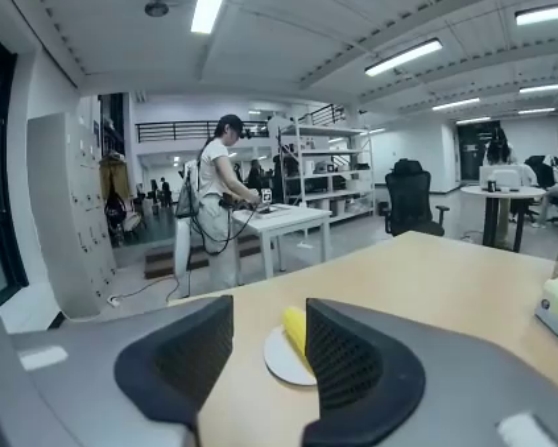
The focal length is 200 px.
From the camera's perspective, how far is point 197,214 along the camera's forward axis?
1.327 metres

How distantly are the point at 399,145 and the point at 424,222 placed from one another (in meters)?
4.027

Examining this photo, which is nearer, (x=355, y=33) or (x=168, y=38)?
(x=168, y=38)

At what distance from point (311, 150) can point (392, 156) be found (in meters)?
3.302

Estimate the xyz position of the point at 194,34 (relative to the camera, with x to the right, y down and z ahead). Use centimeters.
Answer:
(-99.2, -219.7, 160.1)

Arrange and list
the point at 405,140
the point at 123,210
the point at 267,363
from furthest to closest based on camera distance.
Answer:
the point at 405,140
the point at 123,210
the point at 267,363

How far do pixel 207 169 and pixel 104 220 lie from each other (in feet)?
5.898

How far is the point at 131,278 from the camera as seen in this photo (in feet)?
6.832

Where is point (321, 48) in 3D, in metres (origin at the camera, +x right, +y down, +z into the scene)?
(0.641, -2.498, 2.183)

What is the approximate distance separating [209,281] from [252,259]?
0.673m

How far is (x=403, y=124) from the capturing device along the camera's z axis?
460.6 centimetres

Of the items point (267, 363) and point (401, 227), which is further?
point (401, 227)

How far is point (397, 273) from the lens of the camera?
1.775ft

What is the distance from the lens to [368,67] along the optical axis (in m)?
2.273

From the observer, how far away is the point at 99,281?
152.3cm

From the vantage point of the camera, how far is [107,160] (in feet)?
7.729

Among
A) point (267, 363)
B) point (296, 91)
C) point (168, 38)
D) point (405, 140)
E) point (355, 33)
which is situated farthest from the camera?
point (405, 140)

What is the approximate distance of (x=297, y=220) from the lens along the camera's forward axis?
130.2 centimetres

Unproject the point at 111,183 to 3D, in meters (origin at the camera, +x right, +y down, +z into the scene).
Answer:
(-2.583, -0.546, 2.446)

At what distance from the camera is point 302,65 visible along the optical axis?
8.719 ft

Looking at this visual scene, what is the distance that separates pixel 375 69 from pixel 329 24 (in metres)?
0.980

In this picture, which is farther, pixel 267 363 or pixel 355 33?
pixel 355 33

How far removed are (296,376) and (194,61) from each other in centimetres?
339.9
